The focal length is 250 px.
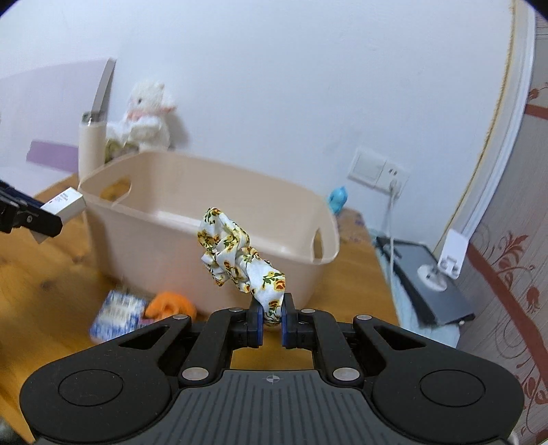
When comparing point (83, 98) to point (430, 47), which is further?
point (83, 98)

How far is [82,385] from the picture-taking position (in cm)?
4.1

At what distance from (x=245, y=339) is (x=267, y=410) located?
48 millimetres

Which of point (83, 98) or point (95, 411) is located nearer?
point (95, 411)

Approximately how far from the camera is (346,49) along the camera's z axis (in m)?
0.493

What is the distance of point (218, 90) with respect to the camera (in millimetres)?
586

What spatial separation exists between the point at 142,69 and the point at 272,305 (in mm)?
784

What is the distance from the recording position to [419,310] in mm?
500

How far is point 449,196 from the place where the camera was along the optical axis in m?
0.654

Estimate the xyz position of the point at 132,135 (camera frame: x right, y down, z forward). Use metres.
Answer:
(-0.342, -0.252, 0.514)

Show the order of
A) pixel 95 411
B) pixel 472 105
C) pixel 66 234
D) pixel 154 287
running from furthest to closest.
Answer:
1. pixel 472 105
2. pixel 66 234
3. pixel 154 287
4. pixel 95 411

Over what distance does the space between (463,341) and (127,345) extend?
807 millimetres

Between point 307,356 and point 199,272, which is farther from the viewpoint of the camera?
point 307,356

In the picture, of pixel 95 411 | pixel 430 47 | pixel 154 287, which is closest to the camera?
pixel 95 411

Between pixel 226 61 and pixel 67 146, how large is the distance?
1.849ft

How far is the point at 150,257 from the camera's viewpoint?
22.9 cm

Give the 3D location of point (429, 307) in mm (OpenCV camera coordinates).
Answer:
(352, 152, 485)

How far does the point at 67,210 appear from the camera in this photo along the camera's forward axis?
164 millimetres

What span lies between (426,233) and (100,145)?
93.0 cm

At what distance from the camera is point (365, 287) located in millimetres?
413

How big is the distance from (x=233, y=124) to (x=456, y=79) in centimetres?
65.7

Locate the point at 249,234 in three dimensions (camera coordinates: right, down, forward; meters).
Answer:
(-0.039, -0.009, 0.425)

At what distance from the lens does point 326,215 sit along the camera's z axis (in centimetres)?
33.3
